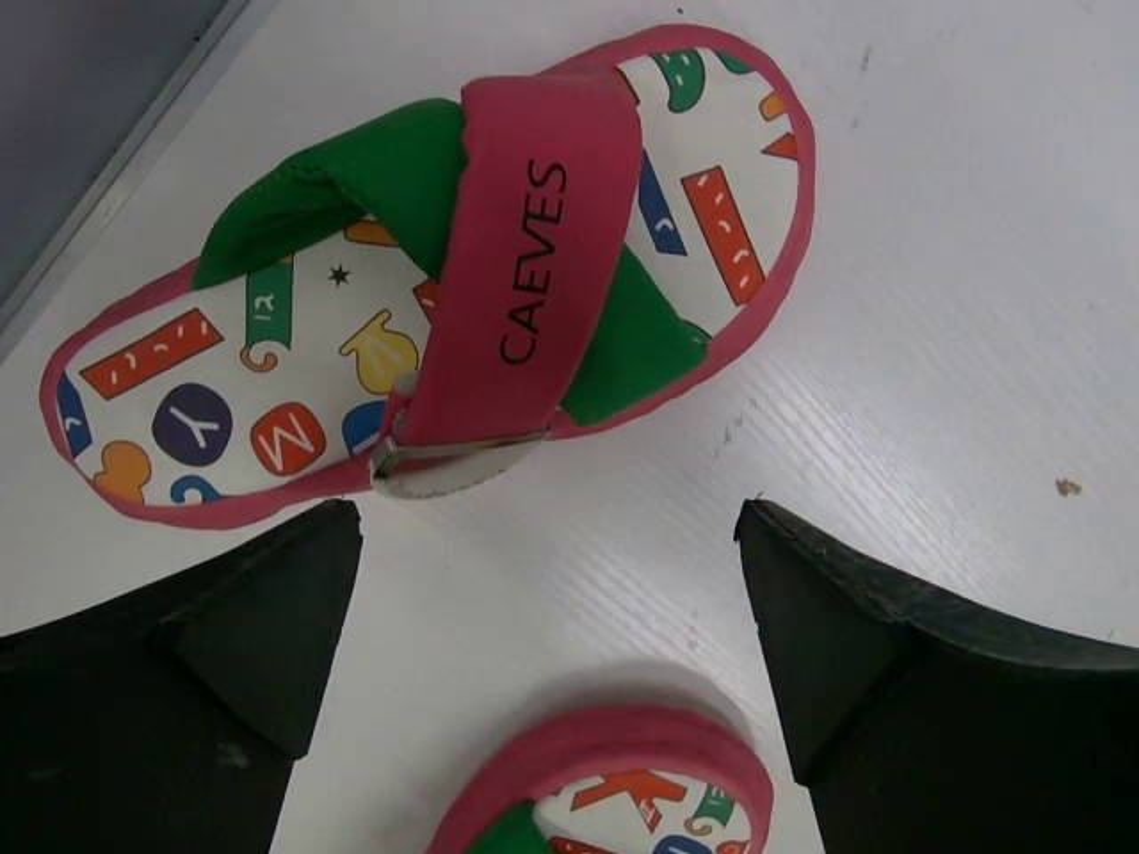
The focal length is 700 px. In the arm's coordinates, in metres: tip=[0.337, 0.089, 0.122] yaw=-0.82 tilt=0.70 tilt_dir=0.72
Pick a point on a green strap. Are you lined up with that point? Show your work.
Green strap: pixel (394, 169)
Spot straight below the gripper: (550, 434)
Offset right in the image ≈ -0.032 m
Offset up in the image ≈ 0.074 m
Image right, in the arm's axes = (cos(yaw), sin(yaw)) = (cos(-0.82), sin(-0.82)) = (0.682, -0.731)
Image up, in the arm's axes = (-sin(yaw), cos(yaw)) = (0.731, 0.682)
Move = offset right × image right + offset up × image up = -0.032 × (0.682, -0.731) + 0.074 × (0.731, 0.682) = (0.032, 0.074) m
New position = tip + move = (0.337, 0.089) + (0.032, 0.074) = (0.369, 0.163) m
Distance to move = √(0.032² + 0.074²) = 0.081 m
Lined up (within 0.02 m)? 0.081 ≥ 0.02, so no
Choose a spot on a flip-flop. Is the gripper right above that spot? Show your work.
Flip-flop: pixel (598, 221)
Spot straight below the gripper: (550, 434)
Offset right in the image ≈ 0.013 m
Offset up in the image ≈ 0.063 m
Image right, in the arm's axes = (cos(yaw), sin(yaw)) = (cos(-0.82), sin(-0.82)) = (0.682, -0.731)
Image up, in the arm's axes = (-sin(yaw), cos(yaw)) = (0.731, 0.682)
Move = offset right × image right + offset up × image up = 0.013 × (0.682, -0.731) + 0.063 × (0.731, 0.682) = (0.055, 0.033) m
New position = tip + move = (0.337, 0.089) + (0.055, 0.033) = (0.392, 0.122) m
Distance to move = √(0.055² + 0.033²) = 0.064 m
Lined up (within 0.02 m)? 0.064 ≥ 0.02, so no
